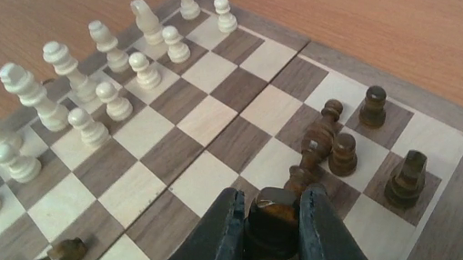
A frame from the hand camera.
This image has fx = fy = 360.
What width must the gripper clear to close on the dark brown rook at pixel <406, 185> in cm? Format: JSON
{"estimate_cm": 1.5}

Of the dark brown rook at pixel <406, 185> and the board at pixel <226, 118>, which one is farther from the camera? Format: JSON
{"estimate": "board"}

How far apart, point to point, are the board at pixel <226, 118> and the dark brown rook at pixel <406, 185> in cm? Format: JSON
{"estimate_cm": 11.5}

